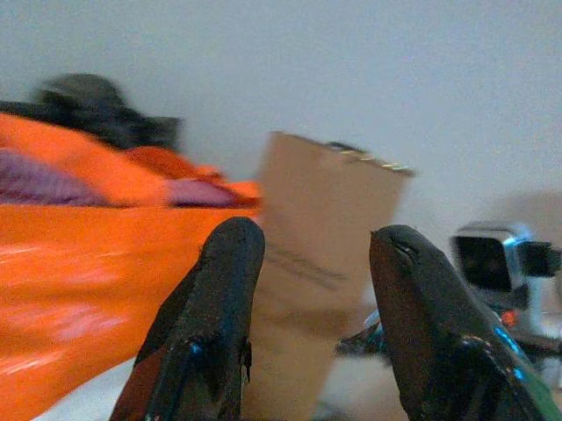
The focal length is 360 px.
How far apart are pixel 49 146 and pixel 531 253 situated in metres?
0.343

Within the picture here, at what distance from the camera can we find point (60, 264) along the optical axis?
21.8cm

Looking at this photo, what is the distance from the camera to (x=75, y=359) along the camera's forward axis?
232mm

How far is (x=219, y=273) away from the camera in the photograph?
72mm

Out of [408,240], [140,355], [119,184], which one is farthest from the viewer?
[119,184]

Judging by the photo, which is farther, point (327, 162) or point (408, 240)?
point (327, 162)

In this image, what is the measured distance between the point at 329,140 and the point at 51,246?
0.468m

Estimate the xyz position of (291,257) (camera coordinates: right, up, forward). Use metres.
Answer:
(0.011, -0.062, 0.465)

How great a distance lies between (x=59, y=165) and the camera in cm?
25.8

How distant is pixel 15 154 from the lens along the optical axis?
25.1cm

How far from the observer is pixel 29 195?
0.790 feet

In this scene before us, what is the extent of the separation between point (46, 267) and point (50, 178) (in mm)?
68

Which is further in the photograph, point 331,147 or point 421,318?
point 331,147

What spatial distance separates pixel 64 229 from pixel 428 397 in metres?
0.222

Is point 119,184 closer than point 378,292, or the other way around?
point 378,292

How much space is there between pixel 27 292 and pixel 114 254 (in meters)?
0.051

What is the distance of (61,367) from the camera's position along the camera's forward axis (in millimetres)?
229

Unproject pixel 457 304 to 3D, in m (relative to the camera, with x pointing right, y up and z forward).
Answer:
(0.031, -0.017, 0.064)

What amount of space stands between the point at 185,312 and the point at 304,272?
0.405 meters

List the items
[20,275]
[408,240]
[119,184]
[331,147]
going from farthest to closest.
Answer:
[331,147], [119,184], [20,275], [408,240]

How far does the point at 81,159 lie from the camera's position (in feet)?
0.873

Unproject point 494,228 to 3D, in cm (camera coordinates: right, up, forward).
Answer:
(14.7, -1.3, 24.6)

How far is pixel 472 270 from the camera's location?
25.1cm
